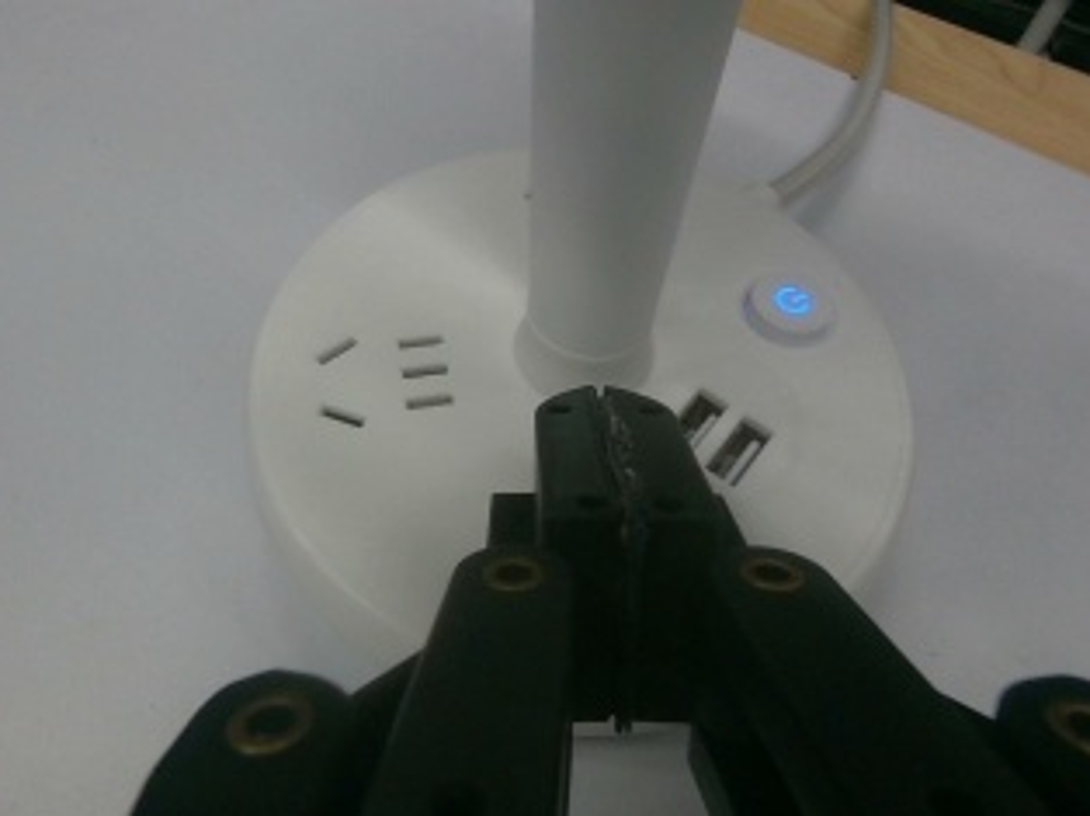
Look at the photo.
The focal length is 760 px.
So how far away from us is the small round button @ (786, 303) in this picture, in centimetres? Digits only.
13.8
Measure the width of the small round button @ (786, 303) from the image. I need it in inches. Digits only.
0.6
